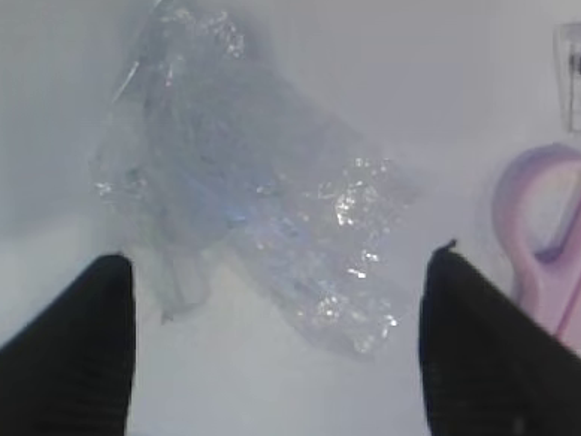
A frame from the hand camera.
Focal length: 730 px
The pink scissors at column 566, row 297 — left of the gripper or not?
No
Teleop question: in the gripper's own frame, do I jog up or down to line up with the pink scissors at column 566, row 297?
Down
